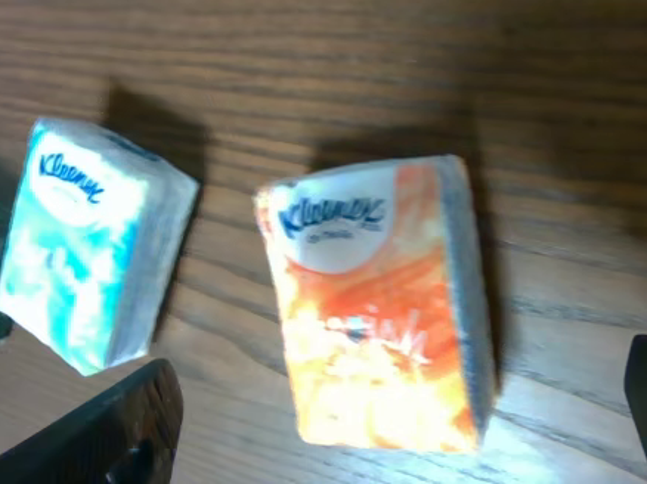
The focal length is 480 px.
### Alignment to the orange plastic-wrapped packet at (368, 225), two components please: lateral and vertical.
left: 0.2 inches, up: 0.8 inches

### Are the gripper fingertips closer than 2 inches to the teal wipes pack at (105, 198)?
nope

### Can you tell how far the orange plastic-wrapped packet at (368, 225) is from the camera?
approx. 4.6 inches

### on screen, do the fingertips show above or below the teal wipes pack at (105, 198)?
below

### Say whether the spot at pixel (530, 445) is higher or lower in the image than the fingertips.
lower

